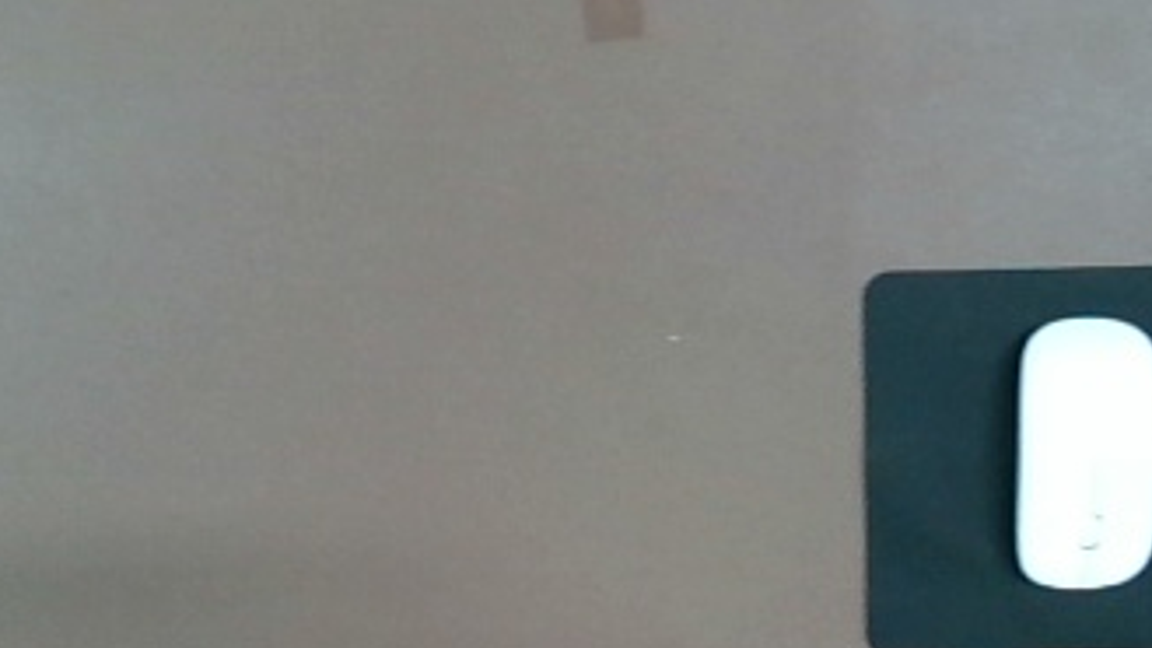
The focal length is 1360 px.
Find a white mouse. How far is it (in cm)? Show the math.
Position in the image: (1090, 453)
Edges: (1087, 590), (1094, 321)
Span in the image = sqrt((1094 - 1087)**2 + (590 - 321)**2) = 269 px
Physical span ~ 11.3 cm
Depth = focal length * physical span / span in the image = 1360 * 11.3 / 269 = 57.1 cm
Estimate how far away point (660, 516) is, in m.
0.568
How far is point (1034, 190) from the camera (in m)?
0.551
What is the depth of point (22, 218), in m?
0.546
